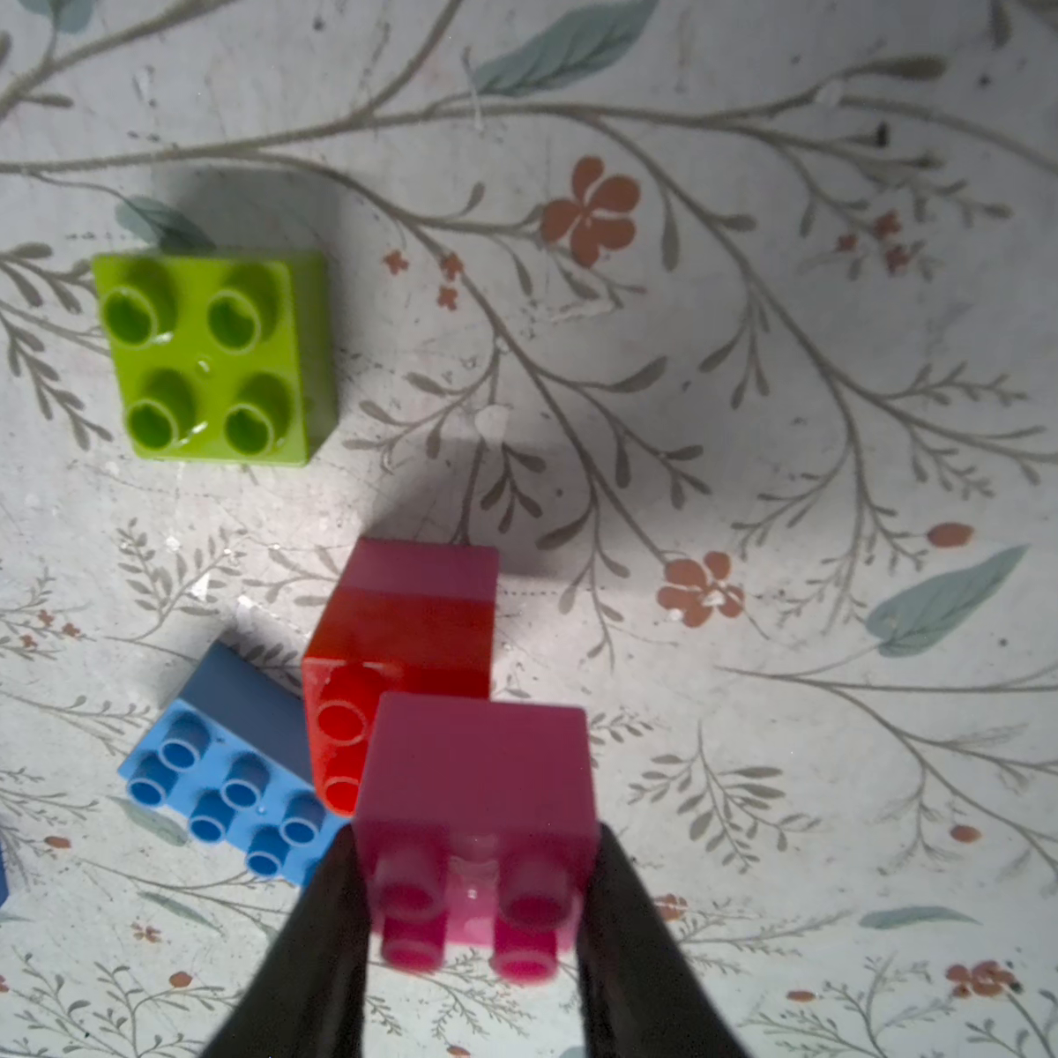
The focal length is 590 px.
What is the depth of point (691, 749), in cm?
15.1
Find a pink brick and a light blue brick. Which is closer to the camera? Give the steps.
Pink brick: at (473, 824), depth ≈ 7.5 cm
Light blue brick: at (220, 765), depth ≈ 13.7 cm
Depths: 7.5 < 13.7
Closer to the camera: pink brick
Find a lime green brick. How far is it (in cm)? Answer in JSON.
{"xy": [215, 324], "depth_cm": 9.1}
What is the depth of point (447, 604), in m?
0.11
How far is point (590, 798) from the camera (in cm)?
7.9
